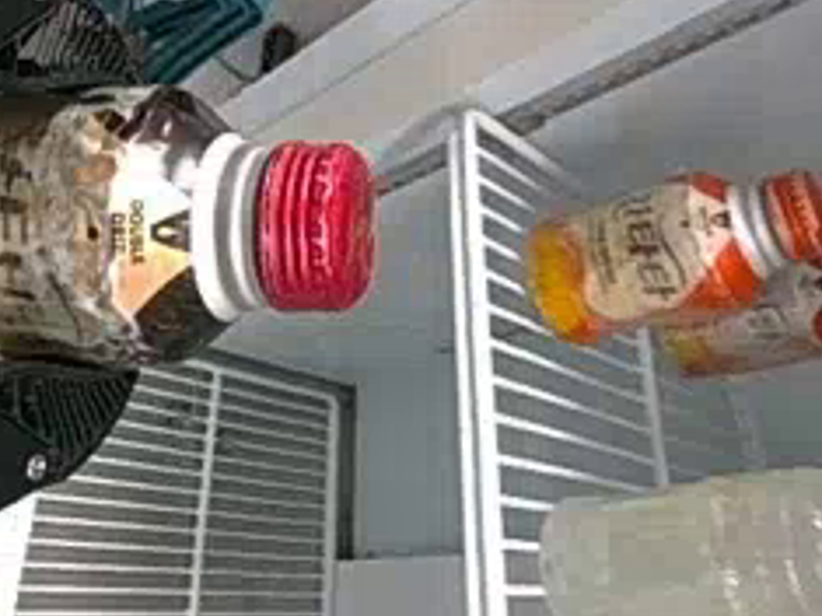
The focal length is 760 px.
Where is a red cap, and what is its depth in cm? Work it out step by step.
Position in the image: (316, 229)
Endpoints: (314, 141), (314, 309)
Size in the image = 309 - 141 = 168 px
Actual size ≈ 3.7 cm
Depth = focal length × actual size / size in the image = 760 × 3.7 / 168 = 16.7 cm
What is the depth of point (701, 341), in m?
0.452
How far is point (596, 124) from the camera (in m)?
0.424
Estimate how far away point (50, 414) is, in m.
0.152
